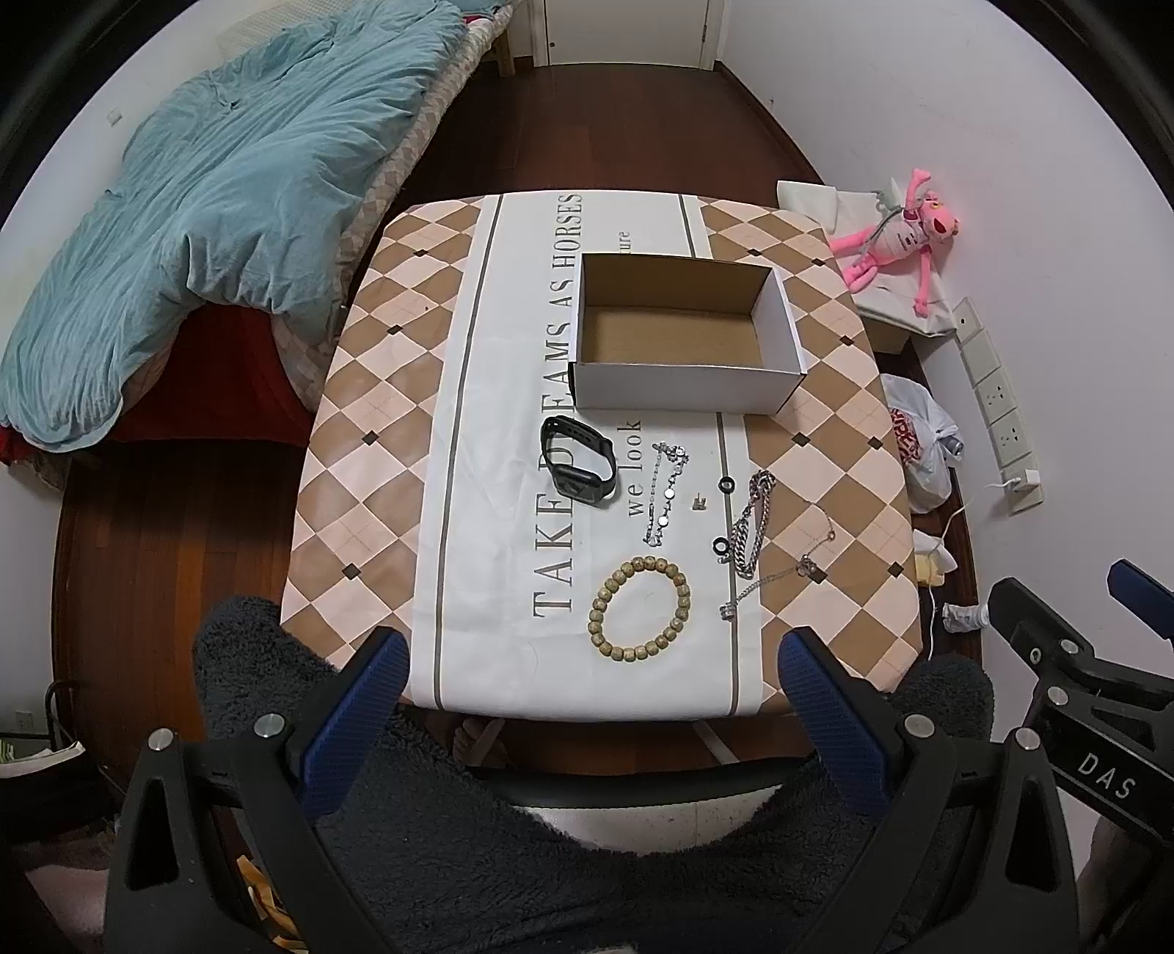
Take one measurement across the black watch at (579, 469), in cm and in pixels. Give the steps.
Actual span ≈ 6.7 cm
Edges: (574, 419), (584, 503)
Apparent span = √((584 − 574)² + (503 − 419)²) = 85 px
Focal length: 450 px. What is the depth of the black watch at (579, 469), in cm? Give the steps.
Distance = focal length × actual span / apparent span = 450 × 6.7 / 85 = 35.5 cm
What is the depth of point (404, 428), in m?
0.373
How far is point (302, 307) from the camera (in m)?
0.399
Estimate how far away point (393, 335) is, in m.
0.405
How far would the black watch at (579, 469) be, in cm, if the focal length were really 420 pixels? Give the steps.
Distance = focal length × actual span / apparent span = 420 × 6.7 / 85 = 33.1 cm
